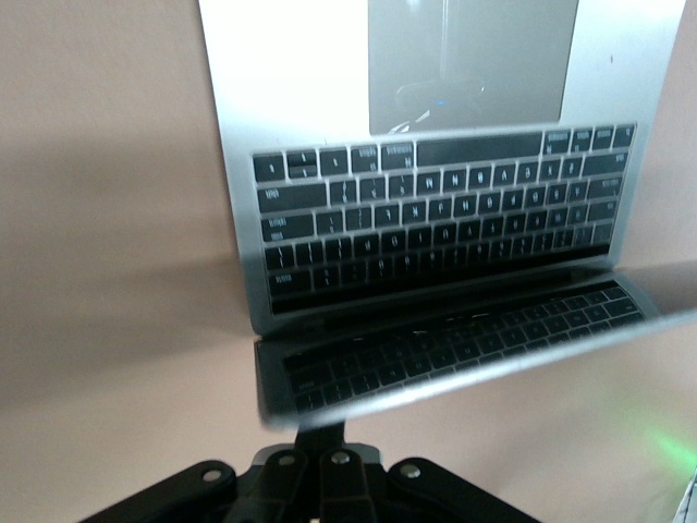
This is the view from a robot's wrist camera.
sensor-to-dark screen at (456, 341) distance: 276 millimetres
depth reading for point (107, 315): 250 millimetres
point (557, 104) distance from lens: 277 millimetres
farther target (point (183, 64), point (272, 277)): point (272, 277)
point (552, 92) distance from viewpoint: 273 millimetres
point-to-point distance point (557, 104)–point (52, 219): 310 millimetres
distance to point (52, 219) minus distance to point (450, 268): -82 millimetres
